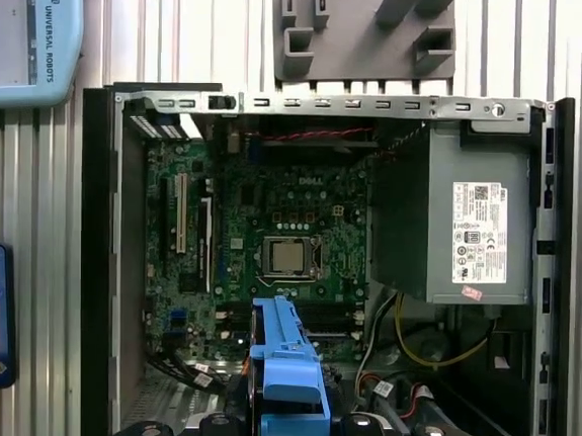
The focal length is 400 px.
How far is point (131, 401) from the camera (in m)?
0.360
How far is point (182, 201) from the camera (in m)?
0.432
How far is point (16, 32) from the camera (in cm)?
42.6
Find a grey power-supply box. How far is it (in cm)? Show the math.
Location: (452, 212)
Endpoints: (451, 303), (454, 123)
Apparent span = √((454 - 451)² + (303 - 123)²) = 180 px
Actual span ≈ 13.8 cm
Depth = focal length · actual span / apparent span = 400 · 13.8 / 180 = 30.7 cm
